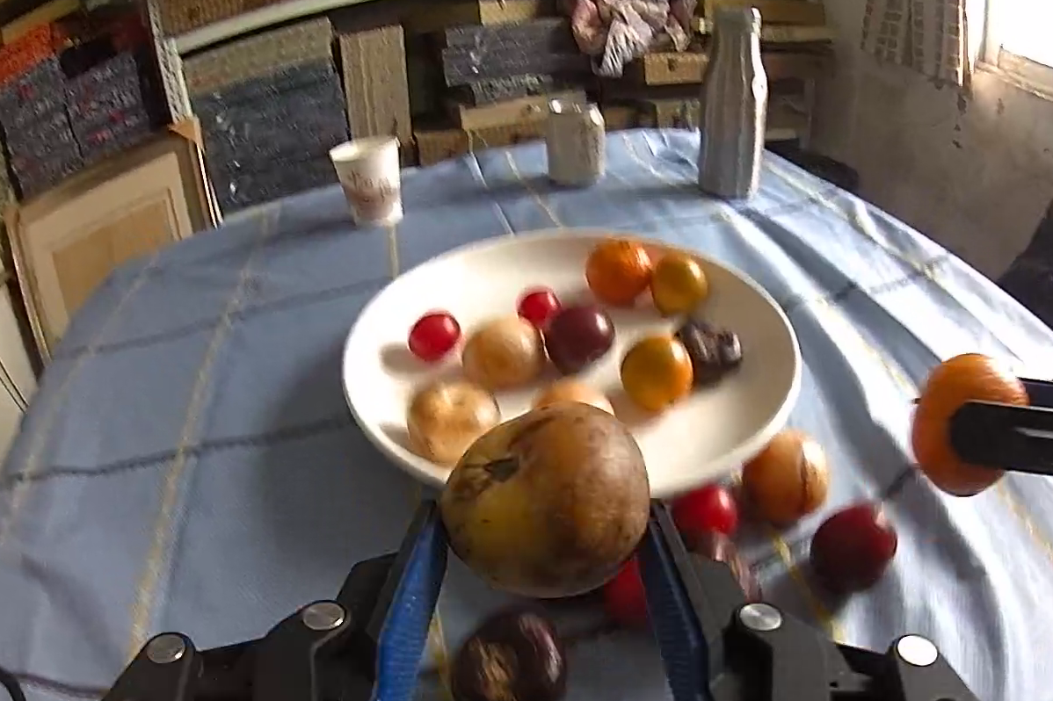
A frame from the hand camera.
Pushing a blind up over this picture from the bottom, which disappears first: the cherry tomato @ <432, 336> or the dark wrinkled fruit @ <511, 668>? The dark wrinkled fruit.
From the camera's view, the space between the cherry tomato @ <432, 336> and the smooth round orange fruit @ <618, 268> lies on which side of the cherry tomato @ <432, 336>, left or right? Right.
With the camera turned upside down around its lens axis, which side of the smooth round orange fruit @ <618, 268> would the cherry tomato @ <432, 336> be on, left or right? Right.
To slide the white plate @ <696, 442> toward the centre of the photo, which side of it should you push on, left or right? Right.
